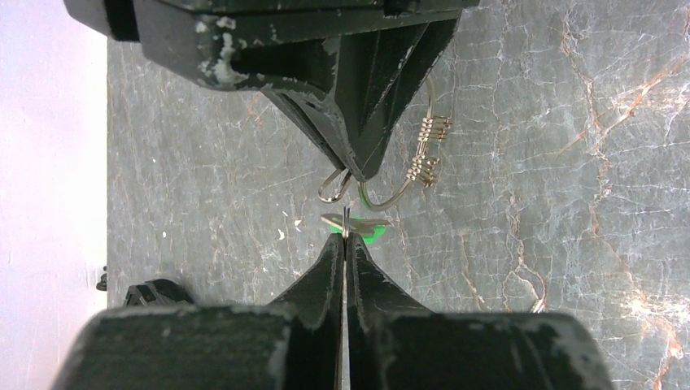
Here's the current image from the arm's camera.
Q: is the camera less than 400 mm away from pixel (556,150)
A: Yes
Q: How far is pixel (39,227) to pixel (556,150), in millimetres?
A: roughly 630 mm
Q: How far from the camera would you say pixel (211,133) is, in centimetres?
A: 40.1 cm or so.
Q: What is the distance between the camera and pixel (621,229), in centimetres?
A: Looks like 21.6 cm.
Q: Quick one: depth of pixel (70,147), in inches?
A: Estimated at 19.9 in.
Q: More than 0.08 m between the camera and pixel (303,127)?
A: Yes
